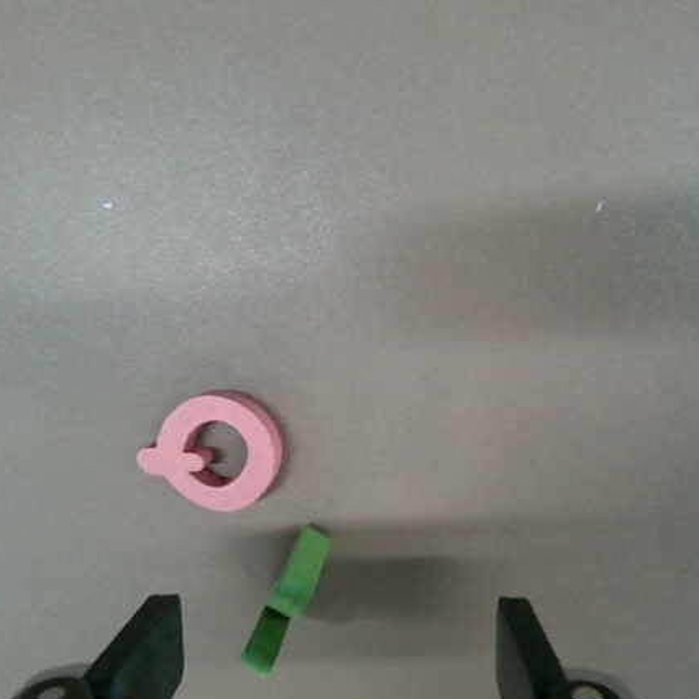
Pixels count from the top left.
In image terms, to be aligned with the gripper, the pink letter @ (223, 452) must travel to the right.
The way the green letter @ (287, 599) must go, vertically in the frame, to land at the pink letter @ (223, 452) is up.
As seen in the photo, from the gripper the green letter @ (287, 599) is off to the left.
